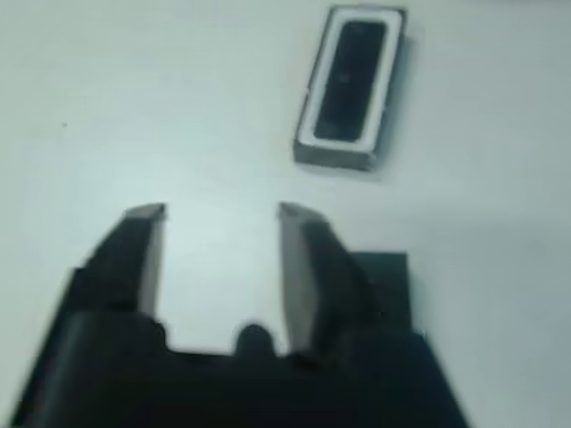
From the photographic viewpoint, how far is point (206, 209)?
10.67 inches

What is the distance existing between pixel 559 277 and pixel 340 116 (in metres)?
0.143

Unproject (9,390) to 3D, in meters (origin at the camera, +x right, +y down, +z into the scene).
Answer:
(-0.182, 0.117, 0.242)

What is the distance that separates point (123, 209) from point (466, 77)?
0.782 ft

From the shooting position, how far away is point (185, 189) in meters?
0.278

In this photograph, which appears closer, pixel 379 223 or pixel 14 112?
pixel 379 223

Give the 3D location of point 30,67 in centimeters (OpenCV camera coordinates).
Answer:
(-22.1, -12.8, 34.0)

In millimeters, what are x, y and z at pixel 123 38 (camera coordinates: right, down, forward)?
(-133, -145, 337)

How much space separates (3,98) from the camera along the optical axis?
1.088 ft

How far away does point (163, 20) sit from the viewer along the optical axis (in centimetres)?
33.9

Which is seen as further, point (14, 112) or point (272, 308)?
point (14, 112)

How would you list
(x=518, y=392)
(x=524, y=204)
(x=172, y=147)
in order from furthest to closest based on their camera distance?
(x=172, y=147)
(x=524, y=204)
(x=518, y=392)

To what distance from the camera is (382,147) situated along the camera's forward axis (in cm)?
27.3

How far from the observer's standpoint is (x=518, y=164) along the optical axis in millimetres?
259

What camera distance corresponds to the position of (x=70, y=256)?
0.889ft

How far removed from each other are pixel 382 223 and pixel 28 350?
0.244 m

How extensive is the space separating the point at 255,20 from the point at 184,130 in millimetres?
104

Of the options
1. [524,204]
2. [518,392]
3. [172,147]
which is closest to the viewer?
[518,392]

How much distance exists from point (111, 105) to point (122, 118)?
0.055 ft

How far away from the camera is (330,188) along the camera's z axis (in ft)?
0.875

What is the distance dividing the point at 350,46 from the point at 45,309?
0.266 meters

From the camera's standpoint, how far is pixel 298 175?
27.2 cm

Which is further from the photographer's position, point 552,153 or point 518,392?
point 552,153
